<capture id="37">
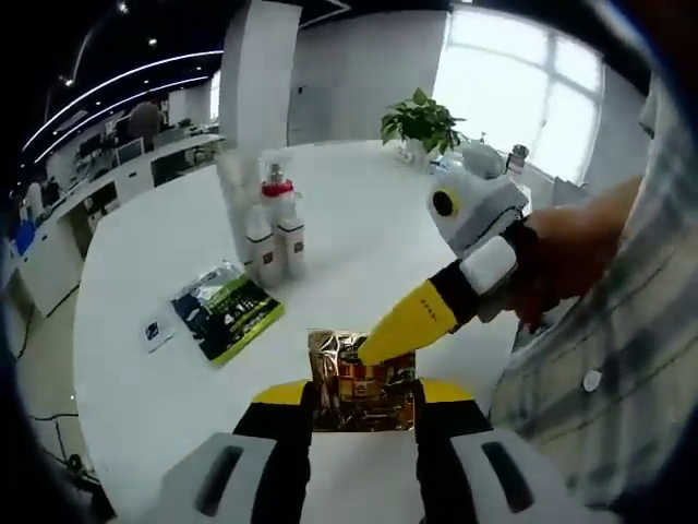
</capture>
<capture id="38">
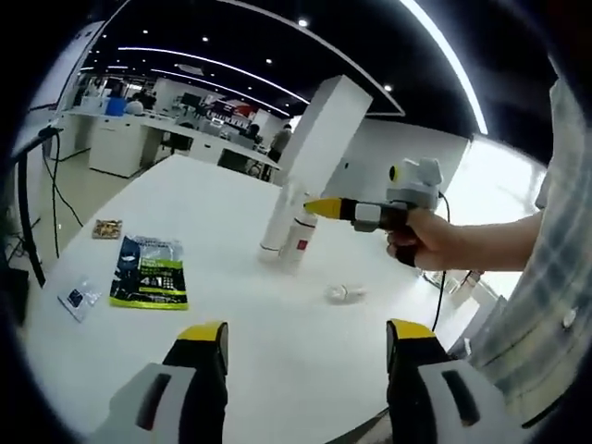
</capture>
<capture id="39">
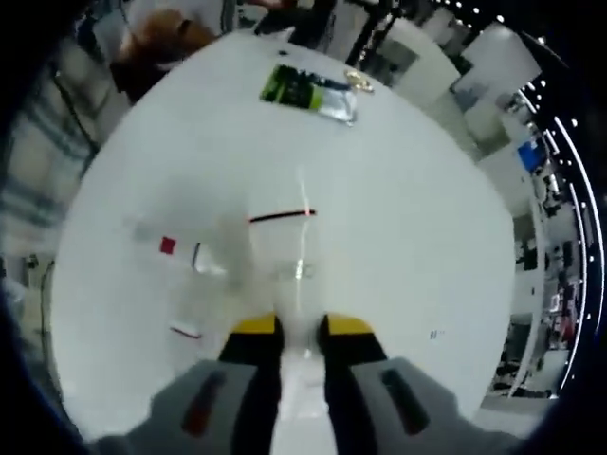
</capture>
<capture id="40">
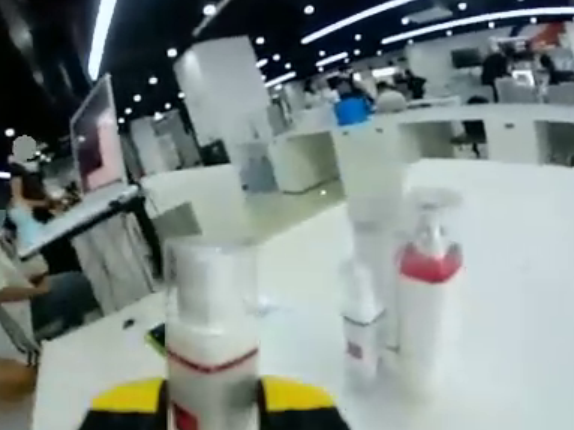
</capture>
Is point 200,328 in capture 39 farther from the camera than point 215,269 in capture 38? nope
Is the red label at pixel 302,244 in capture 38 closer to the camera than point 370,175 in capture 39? nope
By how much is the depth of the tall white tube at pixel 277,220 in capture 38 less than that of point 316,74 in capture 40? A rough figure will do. 201 inches
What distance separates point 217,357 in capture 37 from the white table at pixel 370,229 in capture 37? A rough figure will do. 14 inches
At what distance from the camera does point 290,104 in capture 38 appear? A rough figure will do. 187 inches
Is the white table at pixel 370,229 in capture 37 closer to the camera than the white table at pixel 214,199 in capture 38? yep
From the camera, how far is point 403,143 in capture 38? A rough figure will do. 104 inches
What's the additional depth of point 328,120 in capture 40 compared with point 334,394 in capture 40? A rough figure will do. 113 inches
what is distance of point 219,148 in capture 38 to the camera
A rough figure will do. 76 inches
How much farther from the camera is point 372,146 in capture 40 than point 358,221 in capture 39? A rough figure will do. 93 inches
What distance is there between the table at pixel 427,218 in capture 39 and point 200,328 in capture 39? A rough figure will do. 14 inches
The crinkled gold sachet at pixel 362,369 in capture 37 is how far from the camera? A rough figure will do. 5 inches
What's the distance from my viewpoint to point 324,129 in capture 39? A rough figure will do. 10 inches
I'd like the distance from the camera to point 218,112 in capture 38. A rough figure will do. 148 inches
